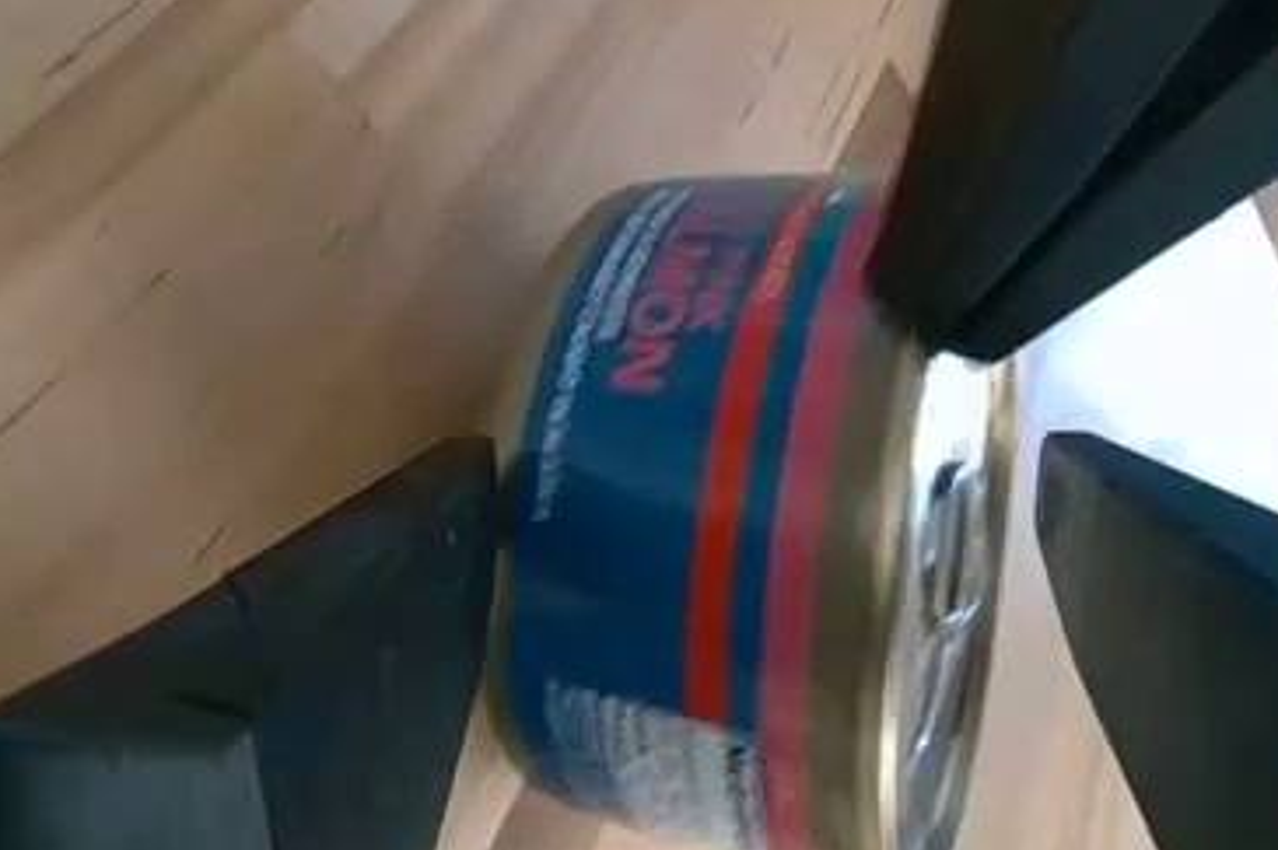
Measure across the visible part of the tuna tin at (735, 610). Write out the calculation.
Actual size ≈ 6.7 cm
Endpoints: (710, 845), (782, 181)
Size in the image = √((782 − 710)² + (845 − 181)²) = 668 px
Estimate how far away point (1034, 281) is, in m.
0.098
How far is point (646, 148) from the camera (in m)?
0.185
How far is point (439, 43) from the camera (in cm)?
15.7
